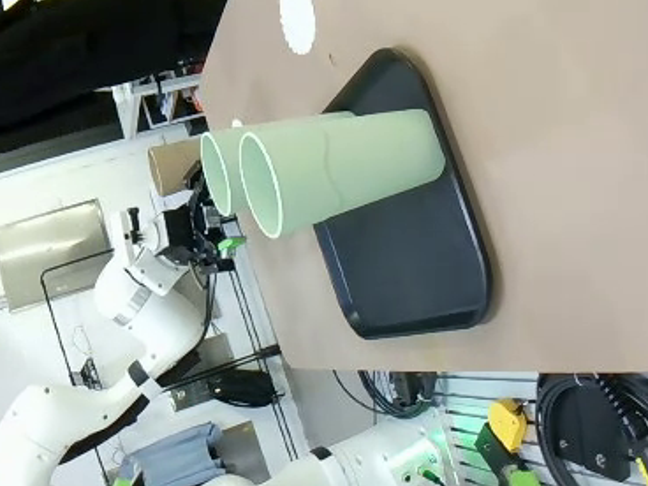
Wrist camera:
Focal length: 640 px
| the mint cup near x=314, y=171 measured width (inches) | 2.8 |
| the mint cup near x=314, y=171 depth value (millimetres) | 474 |
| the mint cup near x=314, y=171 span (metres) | 0.167 |
